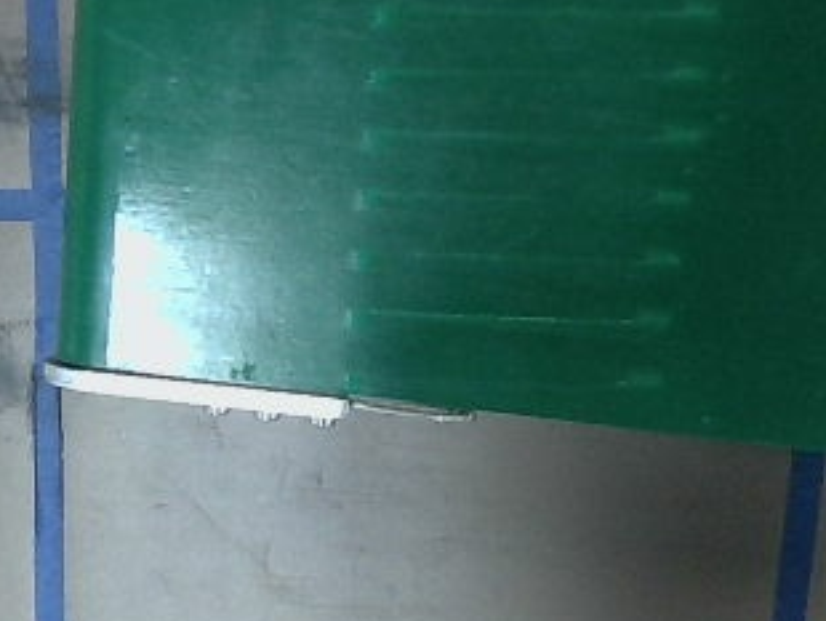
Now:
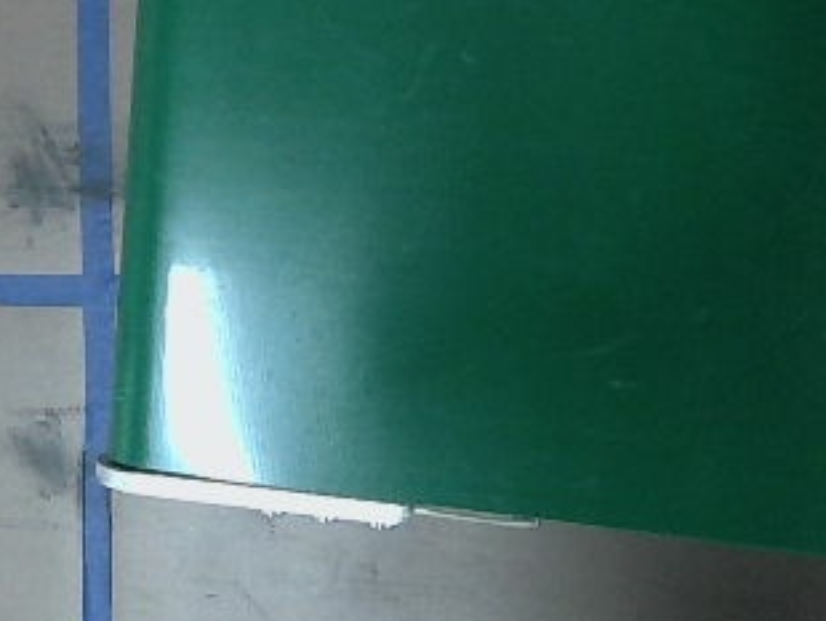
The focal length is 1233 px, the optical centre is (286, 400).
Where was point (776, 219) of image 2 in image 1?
[698, 119]
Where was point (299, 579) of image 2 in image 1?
[246, 489]
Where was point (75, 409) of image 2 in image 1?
[25, 323]
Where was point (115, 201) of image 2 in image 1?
[64, 115]
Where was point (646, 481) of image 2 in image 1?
[574, 373]
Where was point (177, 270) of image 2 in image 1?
[123, 167]
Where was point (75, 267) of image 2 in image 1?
[25, 182]
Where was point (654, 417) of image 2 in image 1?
[582, 311]
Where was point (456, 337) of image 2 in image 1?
[393, 235]
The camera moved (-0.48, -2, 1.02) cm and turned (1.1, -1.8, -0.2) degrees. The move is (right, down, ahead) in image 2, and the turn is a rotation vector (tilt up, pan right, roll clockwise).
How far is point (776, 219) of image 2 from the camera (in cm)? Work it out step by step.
Same point in image 1: (698, 119)
Lens distortion: small
With the camera's turn undone = (698, 119) rotated by (-1.1, 1.8, 0.2) degrees = (741, 142)
Disparity in y = 142 − 219 = -77 px
Pixels from centre = 142 − 400 = -258 px
Depth = (focal length × move down − pixels from centre × move ahead) ÷ disparity = (1233 × (-2) − (-258) × 1.02) ÷ (-77) = (-2466 − (-263.16)) ÷ (-77) = -2202.84 ÷ (-77) = 28.6 cm
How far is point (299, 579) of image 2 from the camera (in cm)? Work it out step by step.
Same point in image 1: (246, 489)
Lens distortion: small
With the camera's turn undone = (246, 489) rotated by (-1.1, 1.8, 0.2) degrees = (284, 513)
Disparity in y = 513 − 579 = -66 px
Pixels from centre = 513 − 400 = 113 px
Depth = (focal length × move down − pixels from centre × move ahead) ÷ disparity = (1233 × (-2) − 113 × 1.02) ÷ (-66) = (-2466 − 115.26) ÷ (-66) = -2581.26 ÷ (-66) = 39.1 cm
